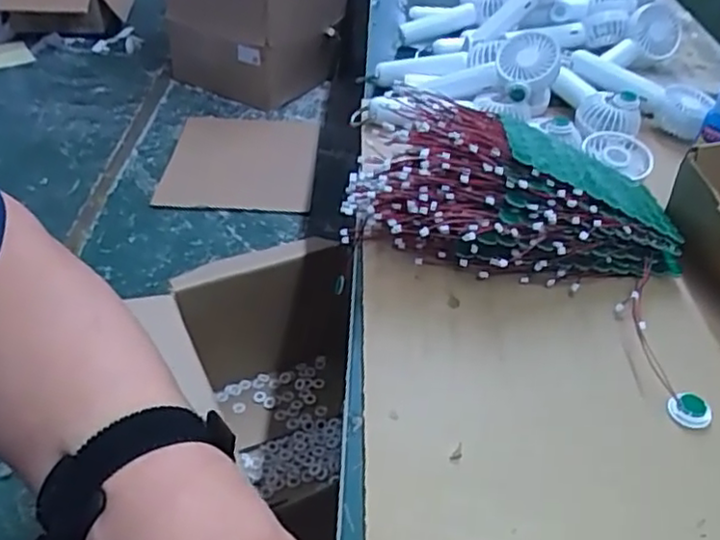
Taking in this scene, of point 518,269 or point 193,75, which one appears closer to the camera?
point 518,269

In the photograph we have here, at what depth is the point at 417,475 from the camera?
33.3 cm

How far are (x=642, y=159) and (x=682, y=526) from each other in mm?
330

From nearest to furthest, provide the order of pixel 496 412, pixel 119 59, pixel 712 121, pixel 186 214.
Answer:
pixel 496 412
pixel 712 121
pixel 186 214
pixel 119 59

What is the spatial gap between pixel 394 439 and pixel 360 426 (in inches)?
0.85

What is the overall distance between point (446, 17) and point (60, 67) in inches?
79.77

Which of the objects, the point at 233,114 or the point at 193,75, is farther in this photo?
the point at 193,75

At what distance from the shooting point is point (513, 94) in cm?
59.0

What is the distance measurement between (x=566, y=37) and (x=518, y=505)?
553mm

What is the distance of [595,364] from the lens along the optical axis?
400 millimetres

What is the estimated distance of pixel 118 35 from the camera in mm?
2558

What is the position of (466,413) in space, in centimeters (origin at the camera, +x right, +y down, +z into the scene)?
(6.0, 8.0, 36.6)

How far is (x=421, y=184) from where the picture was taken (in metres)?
0.429

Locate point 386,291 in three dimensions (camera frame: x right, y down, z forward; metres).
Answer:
(0.018, 0.015, 0.445)

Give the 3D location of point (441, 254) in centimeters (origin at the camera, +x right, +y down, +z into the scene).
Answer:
(5.8, -1.1, 46.2)

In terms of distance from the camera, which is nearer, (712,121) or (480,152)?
(480,152)

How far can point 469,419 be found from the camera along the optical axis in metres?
0.362

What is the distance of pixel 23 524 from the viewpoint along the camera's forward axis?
107.6 cm

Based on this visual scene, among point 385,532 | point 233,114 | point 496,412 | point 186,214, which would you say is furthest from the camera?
point 233,114

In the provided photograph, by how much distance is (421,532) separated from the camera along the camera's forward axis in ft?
1.016

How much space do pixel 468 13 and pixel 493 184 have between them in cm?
41.4

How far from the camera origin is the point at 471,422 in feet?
1.185

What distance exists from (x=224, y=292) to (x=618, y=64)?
0.829 meters
